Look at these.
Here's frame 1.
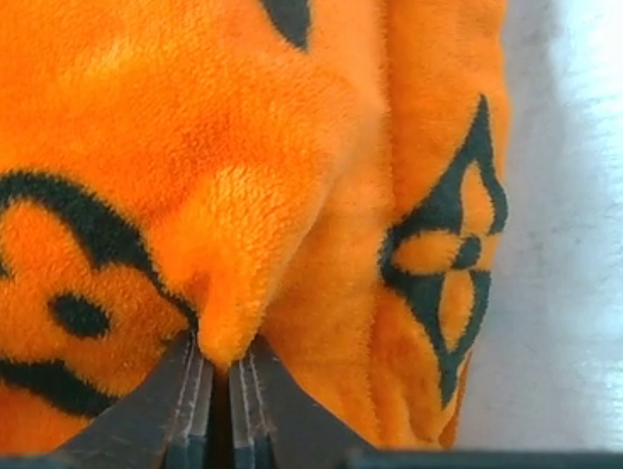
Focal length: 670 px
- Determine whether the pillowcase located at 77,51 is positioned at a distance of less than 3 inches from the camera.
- No.
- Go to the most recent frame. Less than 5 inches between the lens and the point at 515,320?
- No.
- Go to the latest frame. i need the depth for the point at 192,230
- 5 inches.
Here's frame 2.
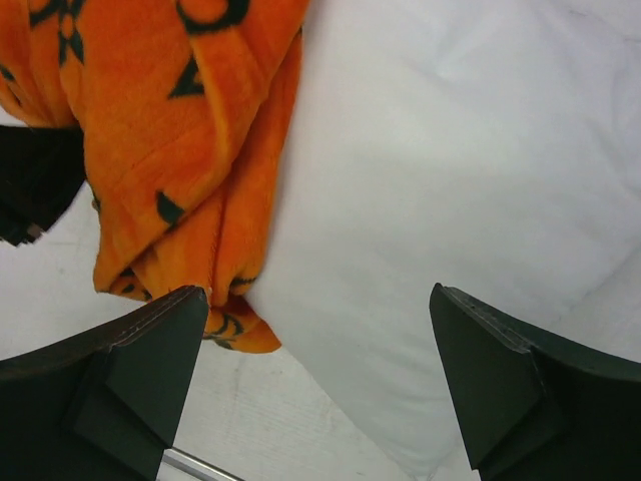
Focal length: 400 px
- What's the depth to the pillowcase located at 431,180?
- 8 inches.
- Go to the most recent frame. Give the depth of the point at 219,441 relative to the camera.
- 16 inches.
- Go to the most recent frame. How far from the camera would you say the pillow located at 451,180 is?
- 8 inches.
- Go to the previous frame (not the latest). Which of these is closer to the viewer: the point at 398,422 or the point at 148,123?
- The point at 148,123.
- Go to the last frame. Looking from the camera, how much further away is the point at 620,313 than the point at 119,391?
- 9 inches.
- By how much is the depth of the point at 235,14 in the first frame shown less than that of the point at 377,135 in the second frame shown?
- 4 inches.
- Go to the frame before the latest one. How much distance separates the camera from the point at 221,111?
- 5 inches.
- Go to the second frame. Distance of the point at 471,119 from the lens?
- 8 inches.
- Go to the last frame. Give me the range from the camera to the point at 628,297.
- 13 inches.
